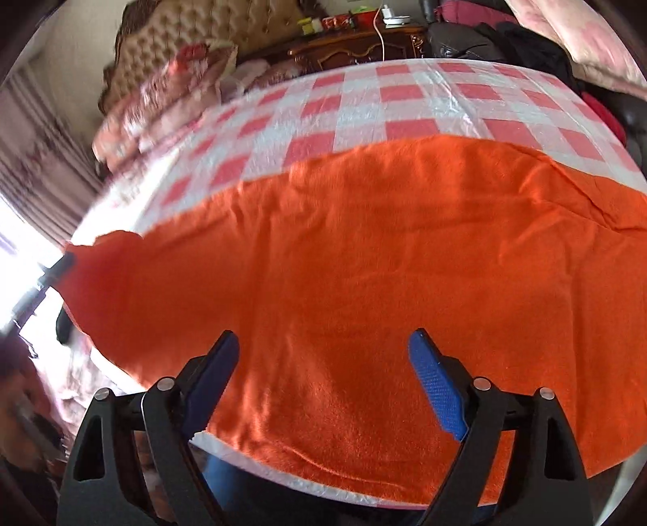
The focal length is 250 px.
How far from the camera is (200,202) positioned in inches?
10.42

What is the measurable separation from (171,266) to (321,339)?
18.8 centimetres

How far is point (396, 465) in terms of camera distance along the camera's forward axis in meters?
0.100

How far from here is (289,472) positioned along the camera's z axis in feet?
0.364

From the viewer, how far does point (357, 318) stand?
15.0cm

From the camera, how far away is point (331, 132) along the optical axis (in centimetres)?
26.3

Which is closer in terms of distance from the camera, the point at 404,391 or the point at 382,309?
the point at 404,391

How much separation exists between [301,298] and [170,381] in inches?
4.24

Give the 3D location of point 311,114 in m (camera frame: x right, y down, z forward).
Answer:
(-0.021, -0.218, 0.303)

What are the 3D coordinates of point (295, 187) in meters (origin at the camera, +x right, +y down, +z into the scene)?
(-0.026, -0.071, 0.207)

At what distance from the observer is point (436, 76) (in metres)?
0.275

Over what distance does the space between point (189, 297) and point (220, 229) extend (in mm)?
70

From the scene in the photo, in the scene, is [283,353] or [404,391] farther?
[283,353]

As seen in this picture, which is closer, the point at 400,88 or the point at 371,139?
the point at 371,139

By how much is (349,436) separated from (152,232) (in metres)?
0.337

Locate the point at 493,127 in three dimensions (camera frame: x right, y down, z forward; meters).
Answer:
(0.184, -0.156, 0.194)

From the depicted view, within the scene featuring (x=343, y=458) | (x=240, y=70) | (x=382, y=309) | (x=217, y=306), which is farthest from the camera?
(x=240, y=70)

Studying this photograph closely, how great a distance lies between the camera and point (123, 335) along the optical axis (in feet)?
0.699

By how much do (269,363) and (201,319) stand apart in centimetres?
7.8

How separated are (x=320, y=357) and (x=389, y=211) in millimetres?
109

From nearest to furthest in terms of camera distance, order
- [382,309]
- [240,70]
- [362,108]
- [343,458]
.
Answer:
1. [343,458]
2. [382,309]
3. [362,108]
4. [240,70]

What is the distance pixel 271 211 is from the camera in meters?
0.206

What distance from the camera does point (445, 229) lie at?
6.00 inches
